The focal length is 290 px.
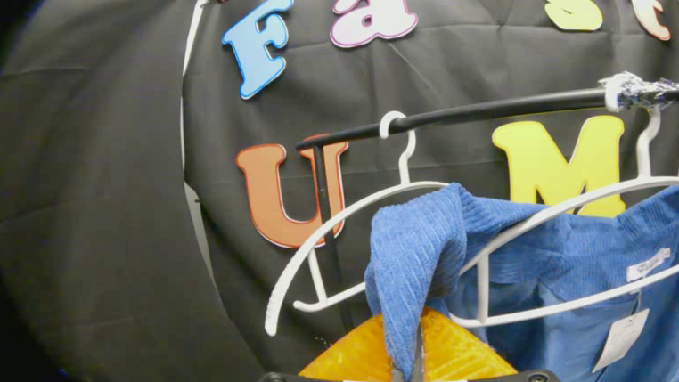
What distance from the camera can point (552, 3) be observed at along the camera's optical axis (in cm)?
41.3

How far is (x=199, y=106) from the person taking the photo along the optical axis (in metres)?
0.719

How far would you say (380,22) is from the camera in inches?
22.43

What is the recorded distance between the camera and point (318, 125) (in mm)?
638

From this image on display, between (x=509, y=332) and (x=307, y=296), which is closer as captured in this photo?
(x=509, y=332)

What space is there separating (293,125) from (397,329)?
623 millimetres

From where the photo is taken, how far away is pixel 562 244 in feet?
0.477

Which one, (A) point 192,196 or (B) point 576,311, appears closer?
(B) point 576,311

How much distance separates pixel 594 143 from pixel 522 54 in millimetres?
288

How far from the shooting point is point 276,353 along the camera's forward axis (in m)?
0.749

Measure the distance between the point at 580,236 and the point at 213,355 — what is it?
0.860 meters

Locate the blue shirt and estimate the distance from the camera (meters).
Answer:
[597, 283], 0.131 meters

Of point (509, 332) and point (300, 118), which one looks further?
point (300, 118)

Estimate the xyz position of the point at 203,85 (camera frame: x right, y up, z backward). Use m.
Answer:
(-0.421, 0.334, -0.724)

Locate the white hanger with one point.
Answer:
(597, 199)

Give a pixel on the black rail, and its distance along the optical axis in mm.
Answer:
(482, 112), 206 mm

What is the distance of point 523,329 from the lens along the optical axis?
0.166m

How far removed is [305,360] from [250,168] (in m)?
0.647

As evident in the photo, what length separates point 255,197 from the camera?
2.276 feet

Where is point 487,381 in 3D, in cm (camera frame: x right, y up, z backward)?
(3.8, -6.5, -5.7)
